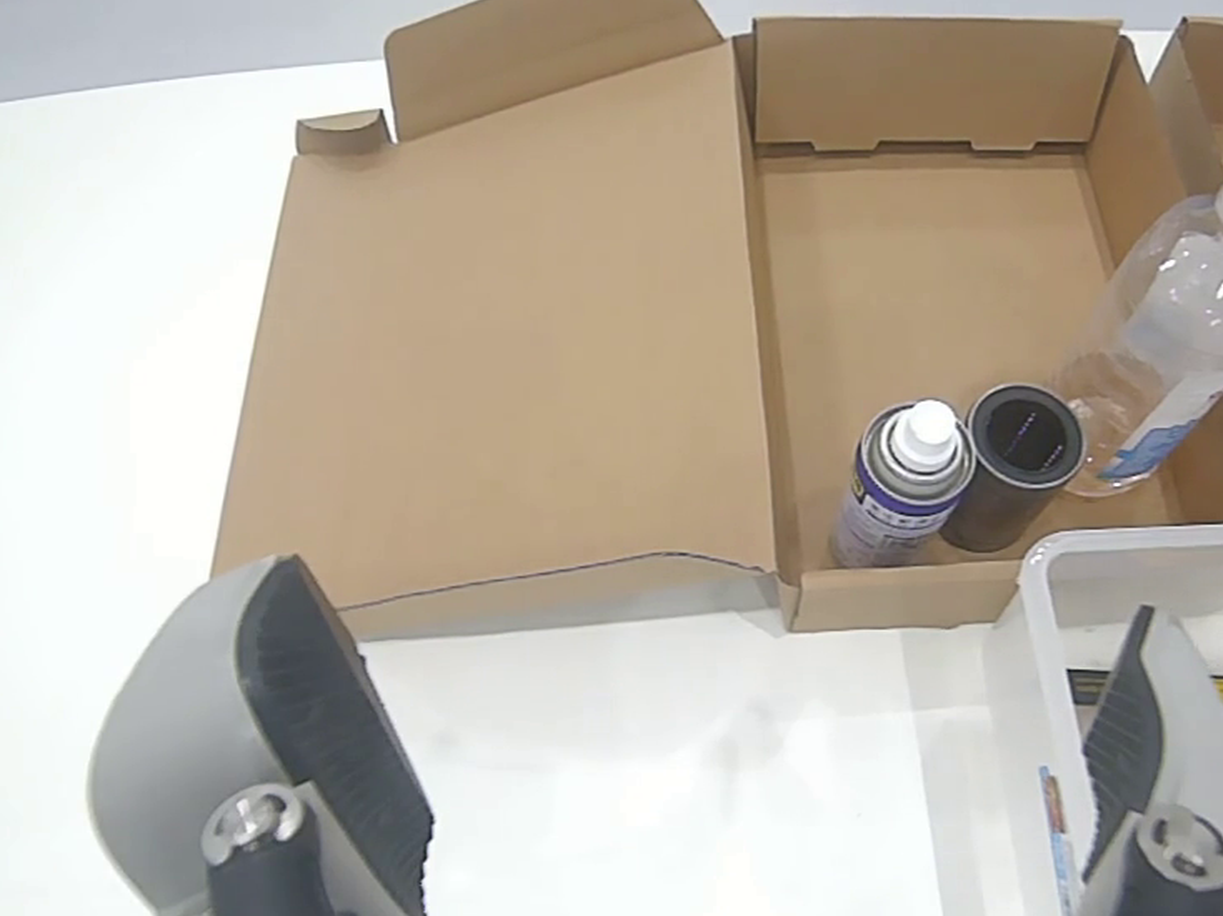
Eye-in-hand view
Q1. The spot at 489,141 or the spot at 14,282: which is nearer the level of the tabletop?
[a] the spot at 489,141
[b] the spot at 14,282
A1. b

